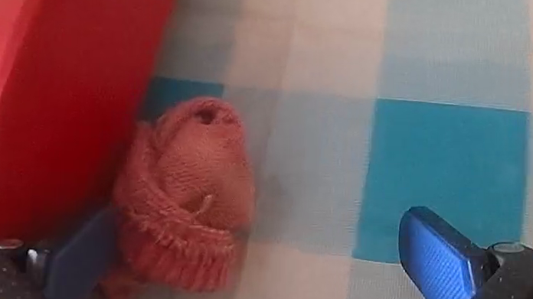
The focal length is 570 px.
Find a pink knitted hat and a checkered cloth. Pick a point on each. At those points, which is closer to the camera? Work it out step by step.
Pink knitted hat: at (184, 191), depth ≈ 17.4 cm
Checkered cloth: at (401, 15), depth ≈ 21.1 cm
Depths: 17.4 < 21.1
Answer: pink knitted hat
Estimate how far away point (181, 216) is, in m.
0.170
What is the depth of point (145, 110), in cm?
21.5
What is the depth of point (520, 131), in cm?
18.3
